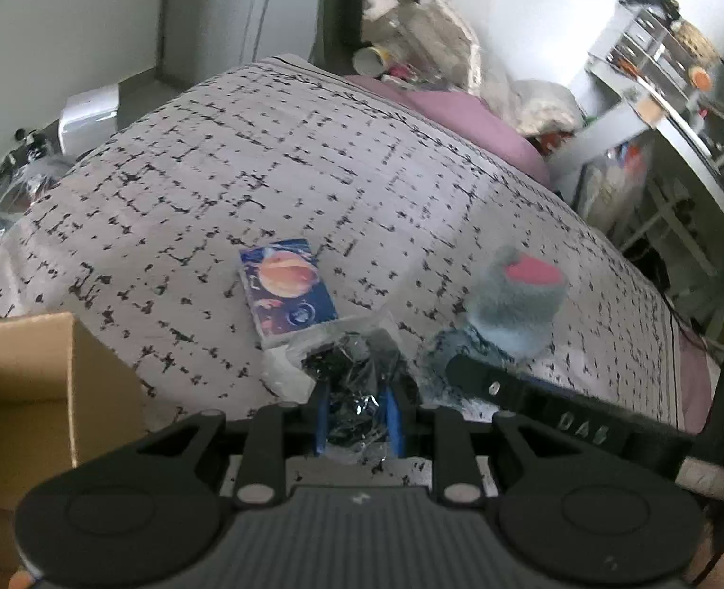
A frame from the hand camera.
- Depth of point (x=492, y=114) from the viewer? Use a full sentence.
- The range from the camera to point (x=492, y=114) is 507 millimeters.
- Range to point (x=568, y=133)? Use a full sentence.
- From the viewpoint of this photo, point (x=568, y=133) is 523 millimeters away.
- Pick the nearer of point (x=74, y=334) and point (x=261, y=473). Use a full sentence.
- Of the two, point (x=74, y=334) and point (x=261, y=473), the one nearest the camera is point (x=261, y=473).
